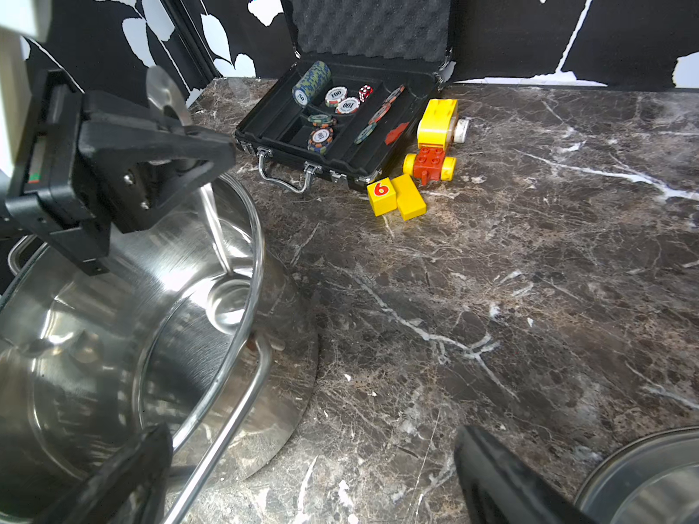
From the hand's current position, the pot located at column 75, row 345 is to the left.
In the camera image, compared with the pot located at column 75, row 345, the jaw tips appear lower.
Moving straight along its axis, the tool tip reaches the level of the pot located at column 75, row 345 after 17.5 cm.
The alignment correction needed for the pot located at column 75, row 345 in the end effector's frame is 24.4 cm to the left and 11.4 cm down.
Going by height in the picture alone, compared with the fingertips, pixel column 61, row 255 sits higher.
